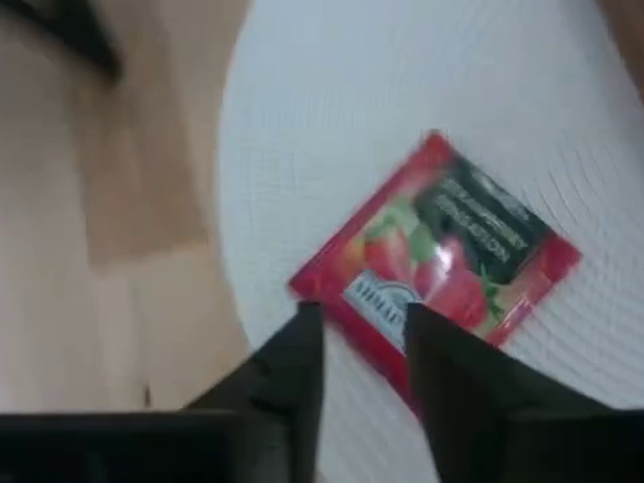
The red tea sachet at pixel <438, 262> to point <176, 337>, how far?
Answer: Looks like 9.4 cm.
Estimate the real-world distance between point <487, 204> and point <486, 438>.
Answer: About 10.3 cm, straight-line.
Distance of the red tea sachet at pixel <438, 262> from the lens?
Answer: 14.8 cm, roughly.
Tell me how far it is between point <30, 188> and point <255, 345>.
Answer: Somewhere around 10.9 cm.
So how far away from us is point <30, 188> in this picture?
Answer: The depth is 17.1 cm.
